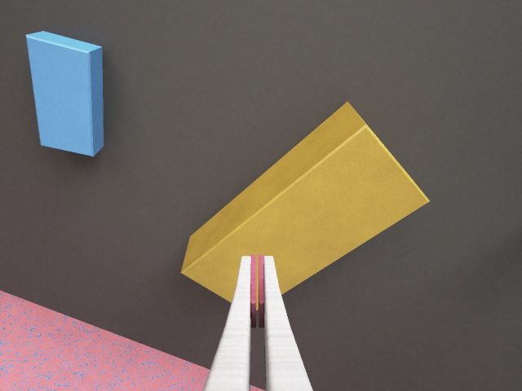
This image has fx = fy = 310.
fingertips → the block at x=67, y=92 (millimeters): 120
remaining stroke from the jaw tips to the point at x=498, y=363 (millimeters): 85
TCP to the block at x=306, y=208 along tool axis (millimeters): 43
end effector tip to the point at x=479, y=125 distance (millimeters): 151
claw tip to the point at x=173, y=20 distance (millimeters): 118
TCP lateral offset to the block at x=306, y=208 (millimeters; positive means right): 26
fingertip-to-point at x=498, y=363 lateral offset (millimeters; use signs: + is right): 249
